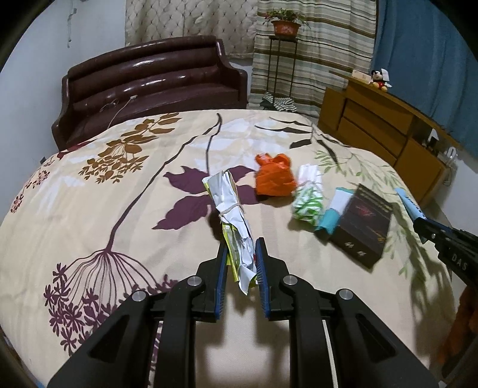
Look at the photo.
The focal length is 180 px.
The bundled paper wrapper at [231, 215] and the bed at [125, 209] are 13 centimeters apart.
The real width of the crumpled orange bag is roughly 4 centimeters.
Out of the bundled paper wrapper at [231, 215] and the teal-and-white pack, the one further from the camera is the teal-and-white pack.
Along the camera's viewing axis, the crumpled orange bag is 17 centimeters out.
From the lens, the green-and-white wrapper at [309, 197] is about 16 centimeters away.
